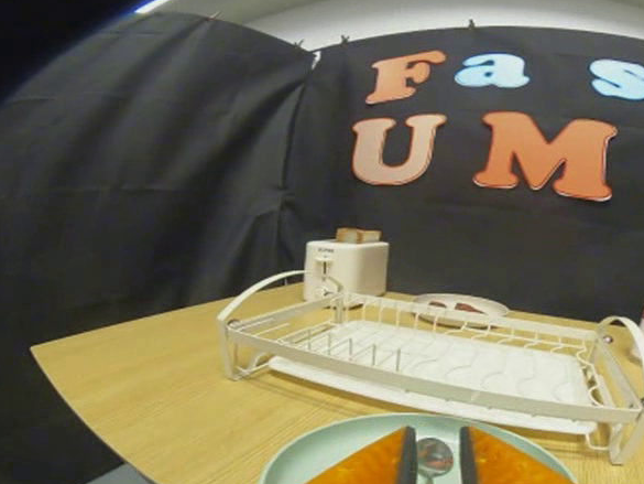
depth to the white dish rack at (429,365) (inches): 16.6
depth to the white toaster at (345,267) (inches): 27.4
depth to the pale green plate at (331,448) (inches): 8.8
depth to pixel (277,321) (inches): 17.8
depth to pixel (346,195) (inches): 40.5
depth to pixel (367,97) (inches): 39.4
